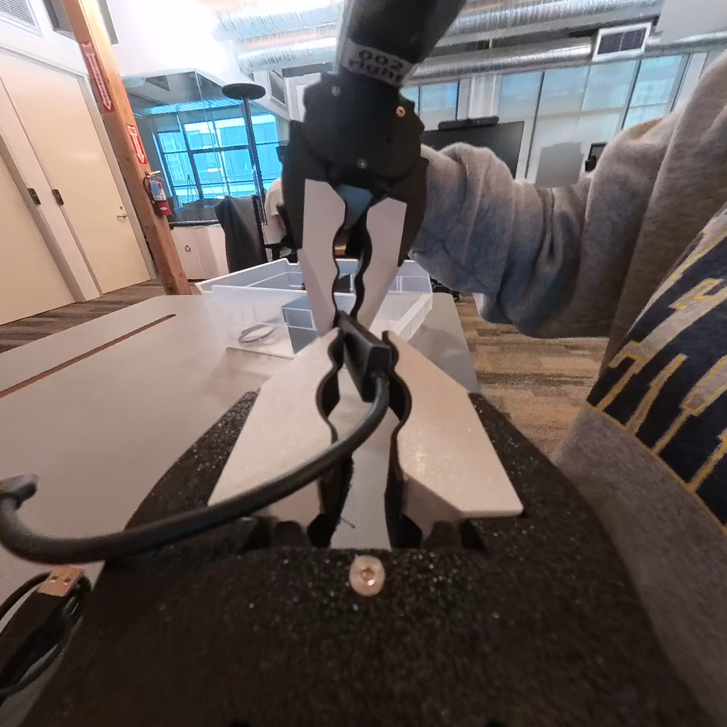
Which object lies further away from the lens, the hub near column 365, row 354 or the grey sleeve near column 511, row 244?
grey sleeve
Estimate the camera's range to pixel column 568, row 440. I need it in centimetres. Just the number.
27
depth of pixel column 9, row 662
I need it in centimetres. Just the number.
13
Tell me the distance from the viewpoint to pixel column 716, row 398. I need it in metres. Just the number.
0.16
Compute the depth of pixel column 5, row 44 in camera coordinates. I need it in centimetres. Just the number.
290
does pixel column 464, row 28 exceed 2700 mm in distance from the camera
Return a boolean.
True
